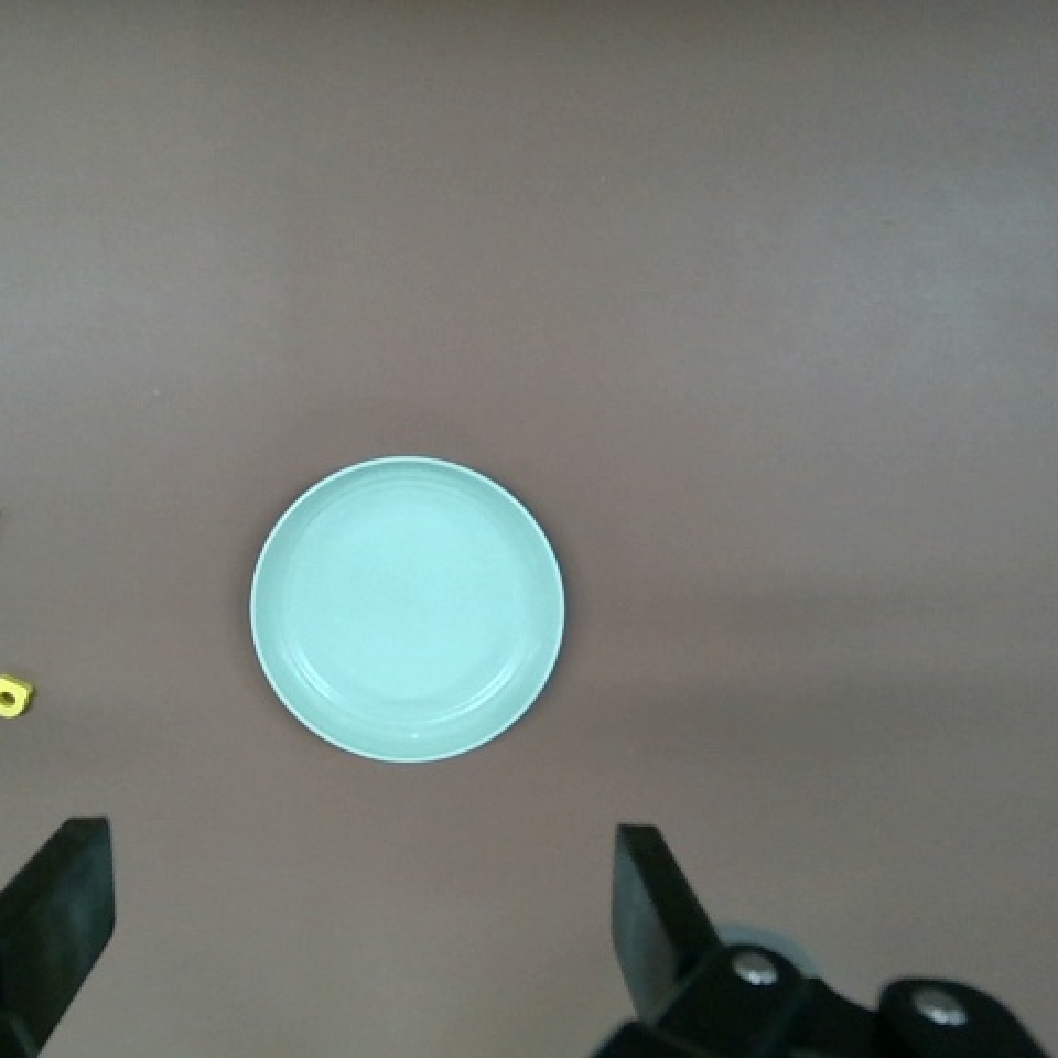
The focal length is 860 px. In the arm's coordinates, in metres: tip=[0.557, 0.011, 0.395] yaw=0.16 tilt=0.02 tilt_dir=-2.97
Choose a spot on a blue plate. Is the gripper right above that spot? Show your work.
Blue plate: at (408, 583)
Spot straight below the gripper: (414, 554)
Gap right in the image ≈ -0.004 m
Gap up in the image ≈ -0.020 m
Image right, in the arm's axes = (cos(yaw), sin(yaw)) = (cos(0.16), sin(0.16)) = (0.987, 0.159)
Image up, in the arm's axes = (-sin(yaw), cos(yaw)) = (-0.159, 0.987)
Move = gap right × image right + gap up × image up = -0.004 × (0.987, 0.159) + (-0.020) × (-0.159, 0.987) = (-0.001, -0.020) m
Goal = tip + move = (0.557, 0.011) + (-0.001, -0.020) = (0.556, -0.009) m
Distance to move = √((-0.001)² + (-0.020)²) = 0.02002 m
Lined up (within 0.02 m)? 0.02002 ≥ 0.02, so no
